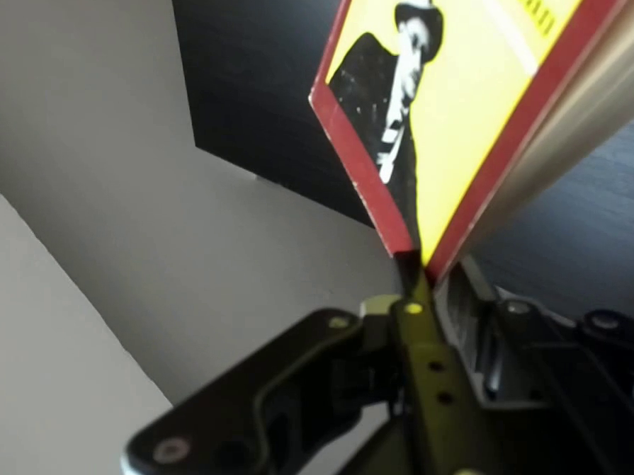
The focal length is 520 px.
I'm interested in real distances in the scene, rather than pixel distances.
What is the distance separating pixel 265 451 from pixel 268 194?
1.955 ft

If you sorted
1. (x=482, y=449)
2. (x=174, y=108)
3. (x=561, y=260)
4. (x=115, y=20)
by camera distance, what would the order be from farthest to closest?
(x=115, y=20)
(x=174, y=108)
(x=561, y=260)
(x=482, y=449)

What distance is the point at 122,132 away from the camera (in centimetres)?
66.3

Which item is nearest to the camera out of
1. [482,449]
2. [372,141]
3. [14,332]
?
[482,449]

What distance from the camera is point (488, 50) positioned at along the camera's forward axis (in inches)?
4.92

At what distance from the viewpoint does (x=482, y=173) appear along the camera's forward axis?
12.7 centimetres

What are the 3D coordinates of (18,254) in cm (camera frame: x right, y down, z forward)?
(-24.5, 1.4, 43.8)

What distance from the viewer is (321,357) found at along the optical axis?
0.108 metres

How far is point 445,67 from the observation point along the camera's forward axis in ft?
0.465

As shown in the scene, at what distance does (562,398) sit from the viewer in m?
0.087

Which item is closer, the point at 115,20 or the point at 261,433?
the point at 261,433

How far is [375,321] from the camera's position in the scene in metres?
0.130

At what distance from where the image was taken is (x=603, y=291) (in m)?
0.297

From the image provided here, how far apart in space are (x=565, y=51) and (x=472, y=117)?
3.1 centimetres

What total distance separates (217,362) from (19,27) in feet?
1.787

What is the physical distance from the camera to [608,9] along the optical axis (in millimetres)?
94

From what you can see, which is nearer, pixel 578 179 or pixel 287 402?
pixel 287 402

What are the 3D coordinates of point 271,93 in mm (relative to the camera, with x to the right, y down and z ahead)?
(-36, -115, 417)

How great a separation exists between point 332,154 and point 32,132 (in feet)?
1.351

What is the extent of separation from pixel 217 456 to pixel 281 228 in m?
0.564

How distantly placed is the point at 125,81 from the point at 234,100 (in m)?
0.335

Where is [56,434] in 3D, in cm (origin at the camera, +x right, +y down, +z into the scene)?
(-18.1, 13.7, 37.0)

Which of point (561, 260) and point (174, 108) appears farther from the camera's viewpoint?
point (174, 108)
